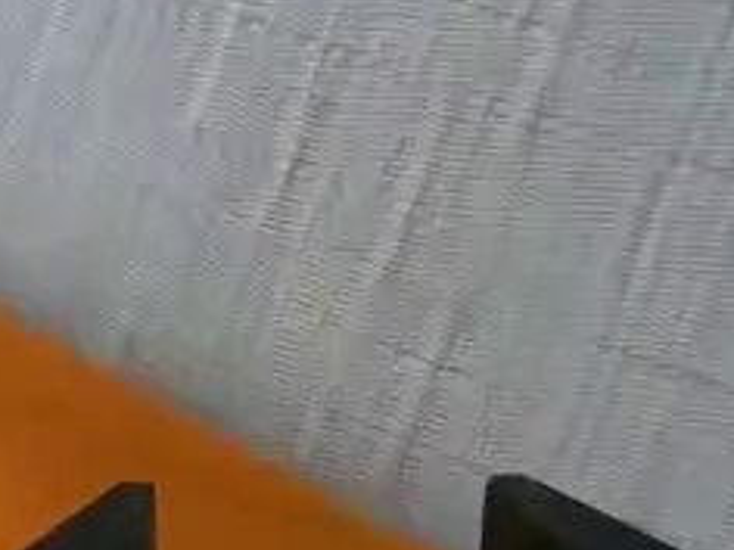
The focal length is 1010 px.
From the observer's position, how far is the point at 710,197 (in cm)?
16.7

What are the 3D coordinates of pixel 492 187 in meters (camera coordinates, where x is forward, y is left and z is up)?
(0.166, -0.019, 0.014)

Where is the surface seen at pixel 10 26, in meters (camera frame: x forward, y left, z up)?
(0.171, 0.062, 0.043)

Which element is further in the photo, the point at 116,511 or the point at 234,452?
the point at 234,452

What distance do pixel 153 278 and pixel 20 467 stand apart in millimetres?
39

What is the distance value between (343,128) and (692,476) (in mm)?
78

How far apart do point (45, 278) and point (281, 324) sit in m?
0.041

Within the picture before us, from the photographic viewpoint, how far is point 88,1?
17.1 cm

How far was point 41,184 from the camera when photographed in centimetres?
16.6

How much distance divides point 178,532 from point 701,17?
11.6cm

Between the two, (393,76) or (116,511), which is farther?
(393,76)

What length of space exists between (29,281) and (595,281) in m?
0.092

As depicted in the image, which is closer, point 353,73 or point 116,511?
point 116,511

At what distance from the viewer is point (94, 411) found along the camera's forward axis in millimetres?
162

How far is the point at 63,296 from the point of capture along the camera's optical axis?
165 millimetres

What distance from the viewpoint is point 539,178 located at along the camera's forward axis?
6.56 inches

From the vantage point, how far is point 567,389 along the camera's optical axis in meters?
0.163

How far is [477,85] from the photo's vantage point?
6.60 inches

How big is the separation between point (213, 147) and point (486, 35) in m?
0.047

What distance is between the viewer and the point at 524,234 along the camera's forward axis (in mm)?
166

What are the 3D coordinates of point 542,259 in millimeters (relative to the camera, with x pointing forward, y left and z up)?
(165, -27, 2)
